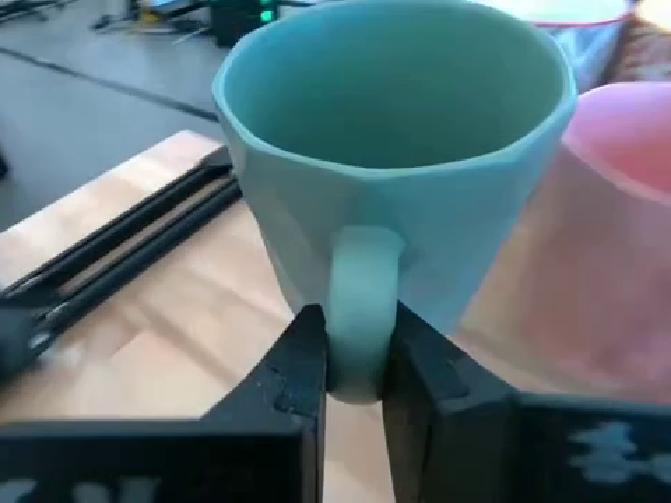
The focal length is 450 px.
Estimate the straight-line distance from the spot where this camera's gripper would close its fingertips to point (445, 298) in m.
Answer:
0.034

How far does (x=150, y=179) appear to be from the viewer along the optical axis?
557 millimetres

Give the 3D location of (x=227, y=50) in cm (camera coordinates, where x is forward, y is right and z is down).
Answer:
(324.5, -79.7, -146.9)

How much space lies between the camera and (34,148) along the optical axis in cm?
221.1

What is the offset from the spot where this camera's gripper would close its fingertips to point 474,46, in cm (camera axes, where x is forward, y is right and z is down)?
(3.4, 4.2, -8.2)

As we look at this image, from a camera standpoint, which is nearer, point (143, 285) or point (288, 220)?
point (288, 220)

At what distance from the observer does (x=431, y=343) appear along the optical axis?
3.30 inches

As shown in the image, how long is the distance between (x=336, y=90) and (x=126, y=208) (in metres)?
0.430

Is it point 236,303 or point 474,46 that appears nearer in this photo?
point 474,46

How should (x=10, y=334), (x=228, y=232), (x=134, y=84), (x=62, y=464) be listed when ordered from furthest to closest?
(x=134, y=84) > (x=228, y=232) > (x=10, y=334) > (x=62, y=464)

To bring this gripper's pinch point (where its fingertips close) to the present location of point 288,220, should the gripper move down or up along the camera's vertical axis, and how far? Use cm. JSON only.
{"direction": "up", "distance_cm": 2.6}

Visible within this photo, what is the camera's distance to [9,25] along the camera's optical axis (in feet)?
12.480

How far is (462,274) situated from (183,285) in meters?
0.360

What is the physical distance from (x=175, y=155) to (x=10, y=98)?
2.891 metres

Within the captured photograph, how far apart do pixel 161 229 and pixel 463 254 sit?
0.410m

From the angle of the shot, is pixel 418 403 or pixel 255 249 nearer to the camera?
pixel 418 403

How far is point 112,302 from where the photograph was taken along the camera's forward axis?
1.352ft

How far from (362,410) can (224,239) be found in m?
0.237

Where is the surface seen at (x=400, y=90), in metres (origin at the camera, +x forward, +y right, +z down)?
(0.163, 0.023, -0.057)

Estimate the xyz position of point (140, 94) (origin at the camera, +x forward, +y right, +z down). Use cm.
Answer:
(269.4, -120.8, -97.3)

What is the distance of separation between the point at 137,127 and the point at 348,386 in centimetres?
262.6

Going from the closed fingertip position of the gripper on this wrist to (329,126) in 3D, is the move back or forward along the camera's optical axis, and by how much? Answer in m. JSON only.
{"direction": "forward", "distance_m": 0.056}

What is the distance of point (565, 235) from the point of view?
20.8 cm

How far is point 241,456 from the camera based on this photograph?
0.112ft

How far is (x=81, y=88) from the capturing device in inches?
109.08

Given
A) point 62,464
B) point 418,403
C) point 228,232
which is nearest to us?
point 62,464

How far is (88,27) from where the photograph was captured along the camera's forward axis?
3.731 meters
